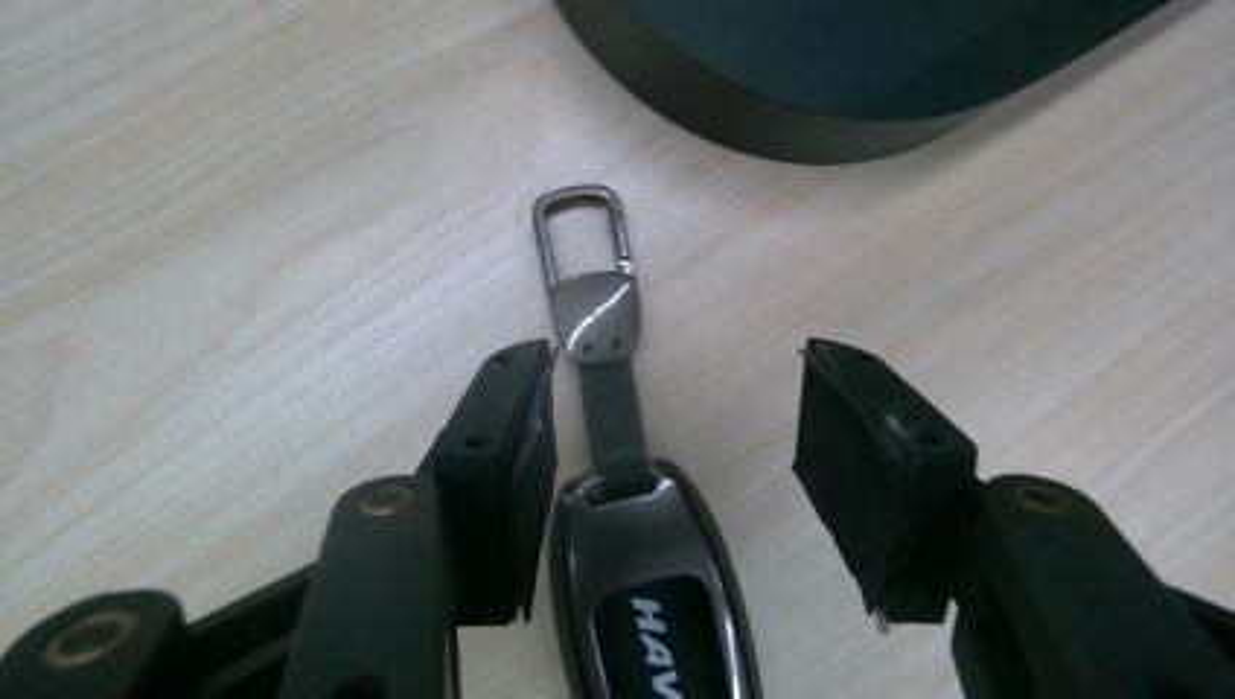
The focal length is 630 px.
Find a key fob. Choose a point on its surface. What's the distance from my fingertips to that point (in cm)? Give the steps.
Where the fingertips would meet: pixel (671, 391), depth ~ 11.4 cm
Key fob: pixel (653, 633), depth ~ 13.0 cm
Ahead = object depth - fingertip depth = 13.0 - 11.4 = 1.6 cm
Right of the fingertips ~ -0.2 cm
Down from the fingertips ~ 5.1 cm
Total distance = sqrt(ahead**2 + right**2 + down**2) = sqrt(1.6**2 + (-0.2)**2 + 5.1**2) = 5.3 cm
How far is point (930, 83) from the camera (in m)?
0.165
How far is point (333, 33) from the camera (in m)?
0.148
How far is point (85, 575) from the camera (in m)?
0.137
